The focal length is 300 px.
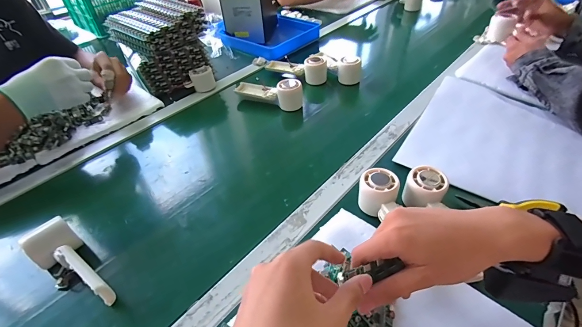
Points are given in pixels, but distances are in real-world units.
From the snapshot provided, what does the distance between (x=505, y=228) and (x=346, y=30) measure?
125.5 cm

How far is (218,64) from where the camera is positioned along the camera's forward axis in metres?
0.881

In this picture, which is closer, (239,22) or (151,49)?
(151,49)

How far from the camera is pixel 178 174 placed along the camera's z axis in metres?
0.573

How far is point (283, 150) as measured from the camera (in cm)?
61.3

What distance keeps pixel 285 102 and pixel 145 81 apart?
0.352 metres

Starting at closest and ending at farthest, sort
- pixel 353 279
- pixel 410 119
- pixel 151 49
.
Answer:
1. pixel 353 279
2. pixel 410 119
3. pixel 151 49

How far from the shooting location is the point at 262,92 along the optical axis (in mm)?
725

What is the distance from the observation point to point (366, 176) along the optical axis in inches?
18.16

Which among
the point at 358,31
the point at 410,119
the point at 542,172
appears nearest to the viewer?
the point at 542,172

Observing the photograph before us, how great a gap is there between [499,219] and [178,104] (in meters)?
0.708

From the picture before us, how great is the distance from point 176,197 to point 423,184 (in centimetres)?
40.0

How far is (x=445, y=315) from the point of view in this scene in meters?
0.342

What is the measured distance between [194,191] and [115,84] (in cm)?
33.7

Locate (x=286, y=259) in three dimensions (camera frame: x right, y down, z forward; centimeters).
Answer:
(-0.3, 6.8, 21.6)

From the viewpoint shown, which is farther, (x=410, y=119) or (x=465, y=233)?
(x=410, y=119)

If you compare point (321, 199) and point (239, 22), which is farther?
point (239, 22)

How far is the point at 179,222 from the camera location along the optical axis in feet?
1.589

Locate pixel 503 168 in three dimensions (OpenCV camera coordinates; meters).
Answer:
(0.380, 0.008, 0.545)

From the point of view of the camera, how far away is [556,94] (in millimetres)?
613

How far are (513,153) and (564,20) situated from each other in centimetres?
47.4

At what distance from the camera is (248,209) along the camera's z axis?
498 mm

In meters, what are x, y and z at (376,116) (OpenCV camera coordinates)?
(0.187, -0.102, 0.666)
